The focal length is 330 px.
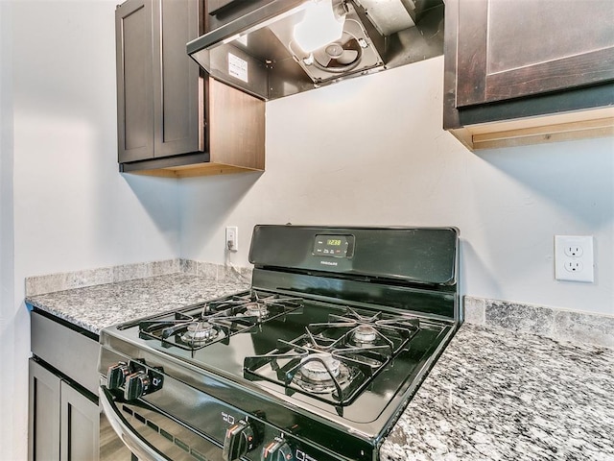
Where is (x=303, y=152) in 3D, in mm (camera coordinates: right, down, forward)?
(-14, -321, 1344)

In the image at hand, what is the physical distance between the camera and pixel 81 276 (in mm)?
1428

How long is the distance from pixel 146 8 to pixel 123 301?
120cm

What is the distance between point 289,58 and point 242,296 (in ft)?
2.97

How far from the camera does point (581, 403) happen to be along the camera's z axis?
550 millimetres

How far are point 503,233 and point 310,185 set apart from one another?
0.70 metres

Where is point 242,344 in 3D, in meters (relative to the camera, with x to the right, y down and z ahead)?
(-0.16, 0.27, 0.79)

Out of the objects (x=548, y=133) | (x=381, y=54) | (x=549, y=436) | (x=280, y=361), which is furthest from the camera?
(x=381, y=54)

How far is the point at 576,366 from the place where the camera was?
2.28 feet

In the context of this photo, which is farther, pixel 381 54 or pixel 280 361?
pixel 381 54

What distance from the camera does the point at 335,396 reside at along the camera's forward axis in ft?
1.81

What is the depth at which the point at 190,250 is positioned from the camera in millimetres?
1781

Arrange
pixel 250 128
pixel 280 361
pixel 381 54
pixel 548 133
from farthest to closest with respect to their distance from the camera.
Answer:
pixel 250 128 → pixel 381 54 → pixel 548 133 → pixel 280 361

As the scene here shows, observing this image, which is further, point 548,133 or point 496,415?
point 548,133

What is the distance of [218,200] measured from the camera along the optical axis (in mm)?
1642

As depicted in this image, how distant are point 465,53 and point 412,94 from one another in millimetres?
403

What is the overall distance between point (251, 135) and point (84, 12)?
903mm

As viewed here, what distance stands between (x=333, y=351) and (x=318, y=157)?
32.2 inches

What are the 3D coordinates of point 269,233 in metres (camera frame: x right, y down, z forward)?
(-0.15, 0.01, 1.31)

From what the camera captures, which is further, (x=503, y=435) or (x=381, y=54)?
(x=381, y=54)

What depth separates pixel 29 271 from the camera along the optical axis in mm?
1280

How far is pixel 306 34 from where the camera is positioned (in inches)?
39.8

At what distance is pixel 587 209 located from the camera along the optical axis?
2.71 ft
